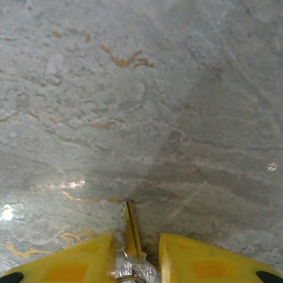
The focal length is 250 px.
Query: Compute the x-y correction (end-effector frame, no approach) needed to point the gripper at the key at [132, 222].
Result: left: 0.003 m, then up: 0.010 m
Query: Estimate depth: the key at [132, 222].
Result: 0.090 m
